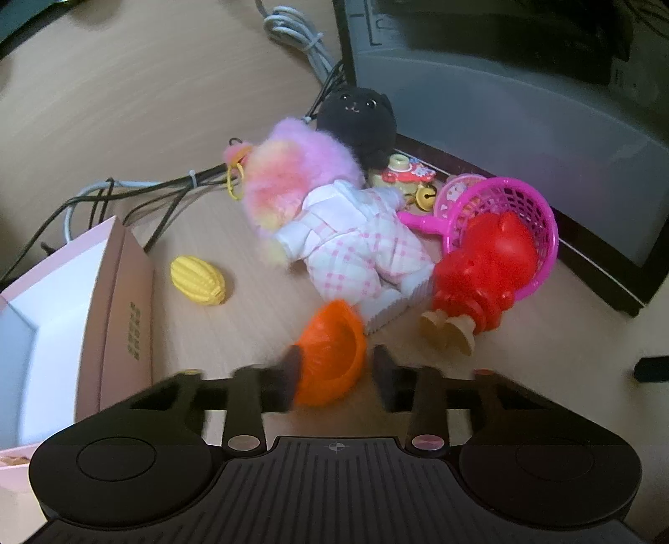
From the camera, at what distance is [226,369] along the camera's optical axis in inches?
7.22

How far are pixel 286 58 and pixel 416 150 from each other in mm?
210

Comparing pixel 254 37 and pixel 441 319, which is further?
pixel 254 37

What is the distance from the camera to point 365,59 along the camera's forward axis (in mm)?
277

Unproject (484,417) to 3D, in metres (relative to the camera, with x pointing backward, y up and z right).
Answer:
(-0.066, -0.036, 0.038)

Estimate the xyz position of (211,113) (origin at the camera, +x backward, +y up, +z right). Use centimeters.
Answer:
(-32.1, 19.2, -14.8)

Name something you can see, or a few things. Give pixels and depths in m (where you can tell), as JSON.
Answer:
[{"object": "open pink box", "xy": [121, 301], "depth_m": 0.179}, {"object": "pink-haired doll", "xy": [335, 226], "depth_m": 0.188}, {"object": "black plush", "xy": [358, 115], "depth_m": 0.222}, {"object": "magenta basket", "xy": [527, 218], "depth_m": 0.167}, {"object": "orange toy bowl", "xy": [332, 356]}, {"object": "yellow corn toy", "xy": [197, 279], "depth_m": 0.209}]

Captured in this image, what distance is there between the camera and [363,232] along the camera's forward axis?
189 mm

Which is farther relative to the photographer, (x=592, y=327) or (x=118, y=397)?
(x=592, y=327)

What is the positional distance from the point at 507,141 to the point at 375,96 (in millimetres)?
111

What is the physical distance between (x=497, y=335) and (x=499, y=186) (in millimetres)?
95

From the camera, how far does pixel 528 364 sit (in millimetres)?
152

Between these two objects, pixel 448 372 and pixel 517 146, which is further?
pixel 517 146

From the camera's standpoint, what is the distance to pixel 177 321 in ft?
0.71

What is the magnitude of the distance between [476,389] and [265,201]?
172mm

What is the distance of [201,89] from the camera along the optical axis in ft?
0.98

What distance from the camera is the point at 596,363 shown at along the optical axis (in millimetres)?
139

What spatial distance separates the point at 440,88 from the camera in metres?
0.22
